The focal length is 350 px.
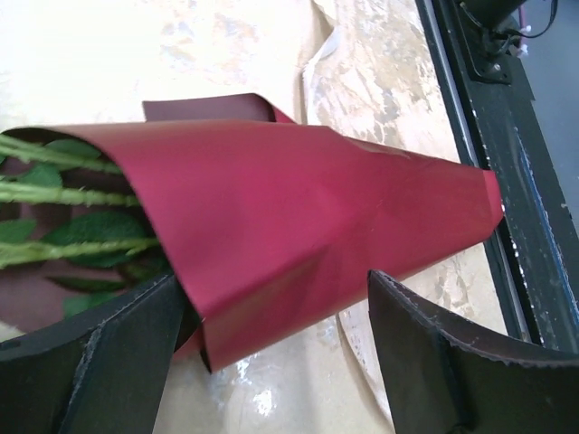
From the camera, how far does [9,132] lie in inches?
7.10

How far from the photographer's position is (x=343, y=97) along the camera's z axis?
12.84 inches

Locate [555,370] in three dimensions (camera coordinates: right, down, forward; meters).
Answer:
(0.034, 0.020, 0.046)

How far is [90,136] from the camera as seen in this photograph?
13.3 centimetres

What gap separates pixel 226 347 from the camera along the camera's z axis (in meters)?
0.157

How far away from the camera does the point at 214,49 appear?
282 mm

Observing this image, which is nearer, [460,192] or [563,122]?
[460,192]

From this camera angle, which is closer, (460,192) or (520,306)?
(460,192)

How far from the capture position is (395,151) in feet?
0.839

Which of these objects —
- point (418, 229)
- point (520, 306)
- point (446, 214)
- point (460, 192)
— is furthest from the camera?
point (520, 306)

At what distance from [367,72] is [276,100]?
0.379 feet

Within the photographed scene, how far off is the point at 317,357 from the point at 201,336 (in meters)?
0.106

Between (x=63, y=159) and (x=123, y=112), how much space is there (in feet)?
0.201

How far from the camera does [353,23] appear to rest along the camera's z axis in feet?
1.192

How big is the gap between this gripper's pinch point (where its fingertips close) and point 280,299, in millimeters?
23

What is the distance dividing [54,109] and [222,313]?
0.585 ft

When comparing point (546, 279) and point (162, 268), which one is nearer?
point (162, 268)

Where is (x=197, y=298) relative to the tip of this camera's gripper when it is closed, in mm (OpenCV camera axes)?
(-30, 6, -11)

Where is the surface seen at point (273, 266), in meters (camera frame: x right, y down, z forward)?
(-0.010, 0.021, 0.157)

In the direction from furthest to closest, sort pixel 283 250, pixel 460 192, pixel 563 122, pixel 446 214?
pixel 563 122 > pixel 460 192 > pixel 446 214 > pixel 283 250

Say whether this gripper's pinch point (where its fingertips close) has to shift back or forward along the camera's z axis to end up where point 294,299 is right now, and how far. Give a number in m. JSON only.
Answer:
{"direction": "forward", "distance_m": 0.025}

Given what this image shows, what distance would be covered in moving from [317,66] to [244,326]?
25.5 centimetres

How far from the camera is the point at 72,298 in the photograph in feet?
0.631

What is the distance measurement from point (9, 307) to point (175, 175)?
126mm

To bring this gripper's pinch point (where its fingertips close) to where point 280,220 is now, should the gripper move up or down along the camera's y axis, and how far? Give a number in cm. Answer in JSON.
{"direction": "up", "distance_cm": 2.4}

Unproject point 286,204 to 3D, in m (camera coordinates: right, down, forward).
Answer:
(-0.004, -0.007, 0.166)

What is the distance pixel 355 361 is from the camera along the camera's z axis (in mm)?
252
